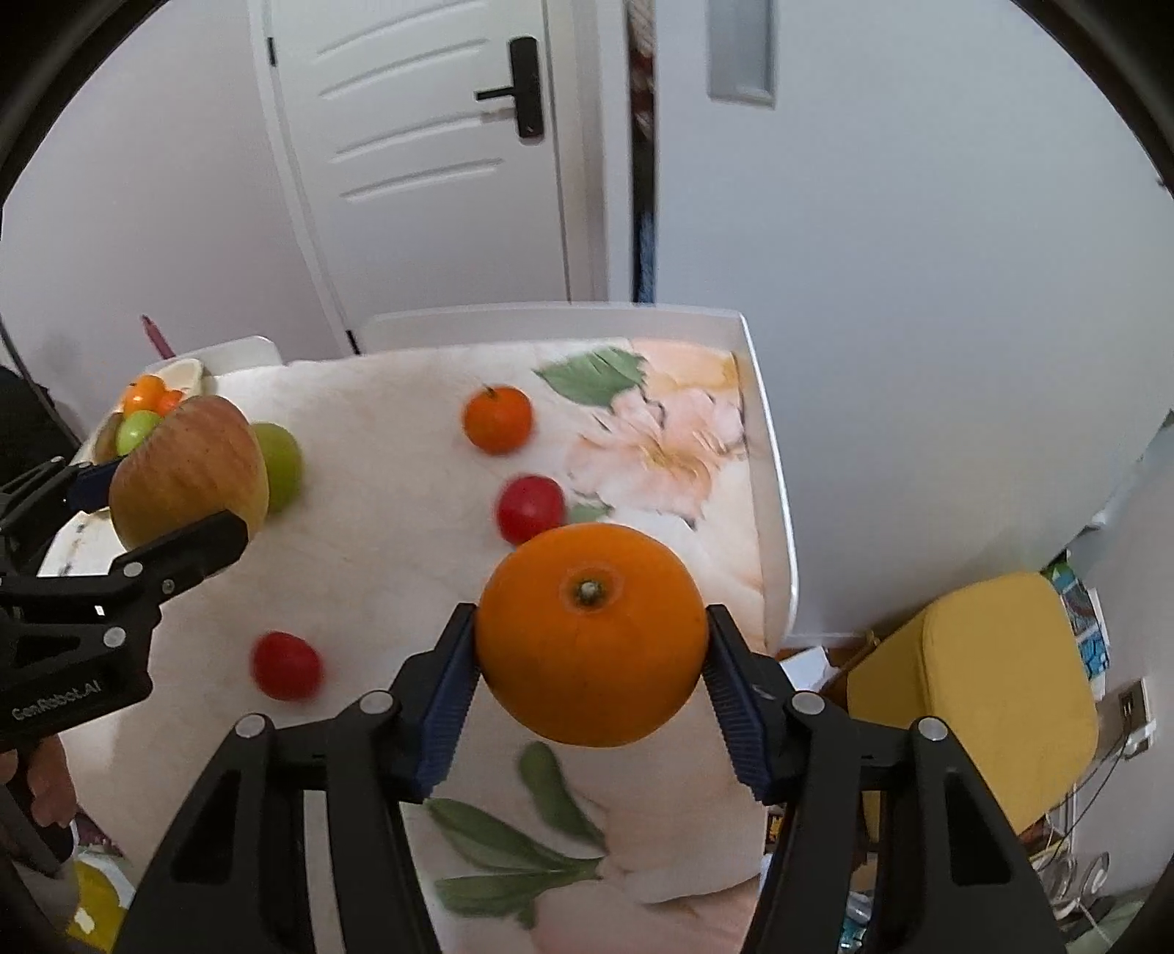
Q1. I'm trying to tell which is farther from the camera, the green apple at pixel (279, 448) or the large brownish apple at pixel (202, 465).
A1. green apple

Q2. How wide is the large orange at pixel (593, 634) from the gripper's point of view (metres)? Round it. Leave out the unit.
A2. 0.05

Q3. The green apple at pixel (279, 448) is how far from the large orange at pixel (593, 634) (metres)? Round it. Leave out the unit.
A3. 0.21

